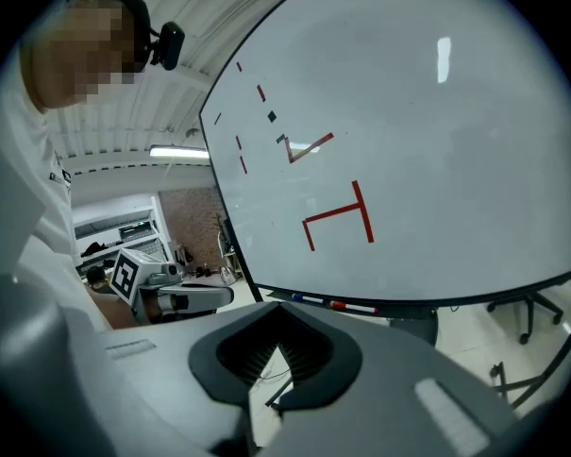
Q: Does the point at (172, 249) fall at a range of less than 2 m from the camera? (yes/no)
A: no
Q: Find the depth of the point at (318, 135).
A: approximately 0.259 m
Q: Judge whether the point at (176, 127) lies more than 1 m away from the camera. (yes/no)
A: yes
